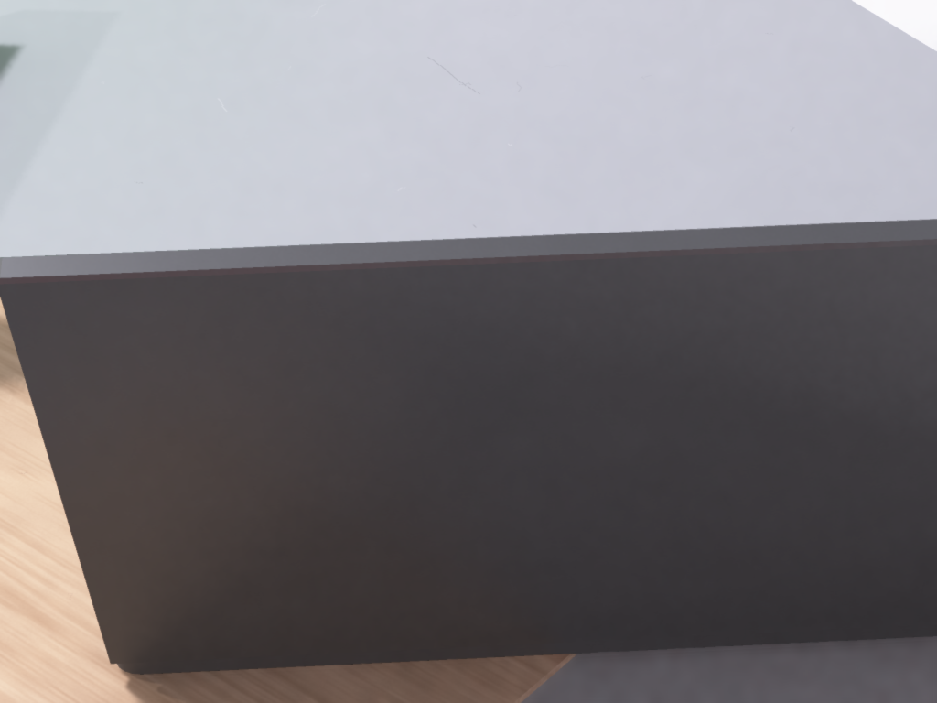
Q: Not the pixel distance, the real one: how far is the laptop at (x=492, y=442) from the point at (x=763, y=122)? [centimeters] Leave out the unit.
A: 45
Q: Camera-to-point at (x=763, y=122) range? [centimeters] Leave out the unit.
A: 94
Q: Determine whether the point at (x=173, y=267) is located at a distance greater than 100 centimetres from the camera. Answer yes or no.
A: no
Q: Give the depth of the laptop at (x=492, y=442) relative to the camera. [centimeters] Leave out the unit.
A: 53
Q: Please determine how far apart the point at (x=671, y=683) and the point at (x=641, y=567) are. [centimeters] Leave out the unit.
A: 5
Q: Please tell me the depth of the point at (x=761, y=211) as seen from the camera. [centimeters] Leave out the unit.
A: 87
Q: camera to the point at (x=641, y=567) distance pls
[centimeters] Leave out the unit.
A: 59
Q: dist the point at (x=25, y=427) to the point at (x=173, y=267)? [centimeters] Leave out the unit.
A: 29
